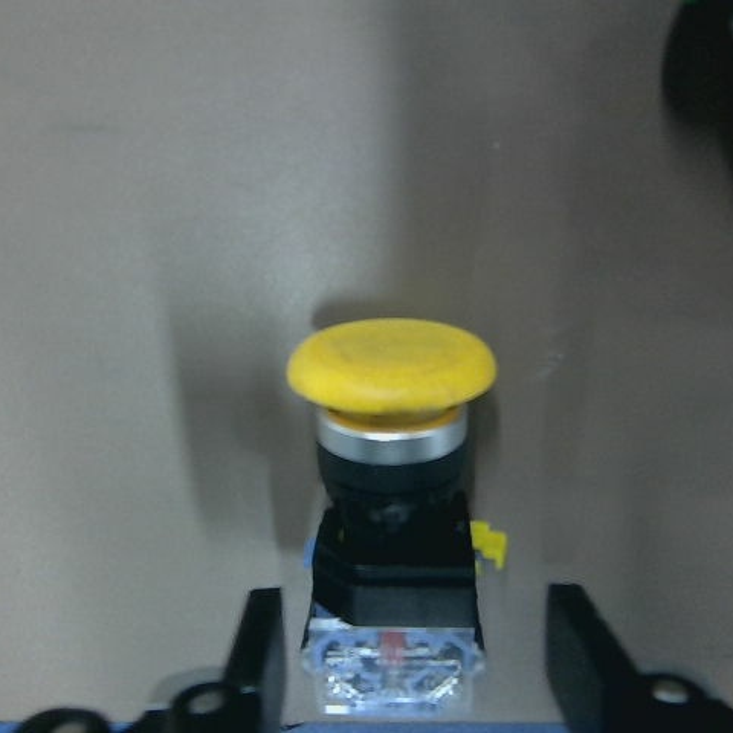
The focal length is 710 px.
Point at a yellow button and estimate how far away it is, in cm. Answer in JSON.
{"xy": [381, 365], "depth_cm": 12.6}
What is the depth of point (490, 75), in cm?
13.4
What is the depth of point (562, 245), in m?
0.143
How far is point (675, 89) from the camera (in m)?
0.133
